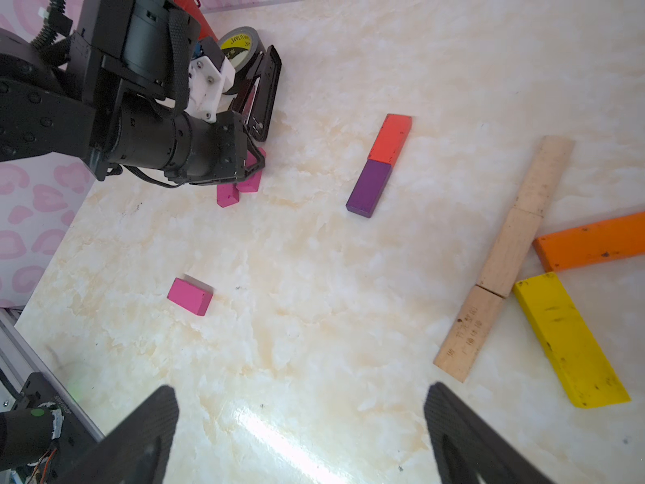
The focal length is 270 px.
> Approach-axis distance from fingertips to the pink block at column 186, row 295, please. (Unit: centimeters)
23.1 cm.
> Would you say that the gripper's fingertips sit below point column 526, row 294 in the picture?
Yep.
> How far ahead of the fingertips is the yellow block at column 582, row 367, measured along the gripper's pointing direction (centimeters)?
8.2 cm.
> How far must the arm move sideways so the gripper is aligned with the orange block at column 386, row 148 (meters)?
0.103 m right.
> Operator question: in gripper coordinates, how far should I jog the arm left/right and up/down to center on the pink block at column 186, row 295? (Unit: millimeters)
146 mm left and 129 mm down.
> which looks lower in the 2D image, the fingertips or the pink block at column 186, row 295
The fingertips.
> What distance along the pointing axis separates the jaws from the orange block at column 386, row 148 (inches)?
10.6 in.
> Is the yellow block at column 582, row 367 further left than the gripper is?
Nope.
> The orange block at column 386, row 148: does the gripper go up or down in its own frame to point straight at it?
Up.
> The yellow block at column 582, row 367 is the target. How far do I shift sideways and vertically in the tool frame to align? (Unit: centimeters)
21.1 cm right and 7.8 cm down.
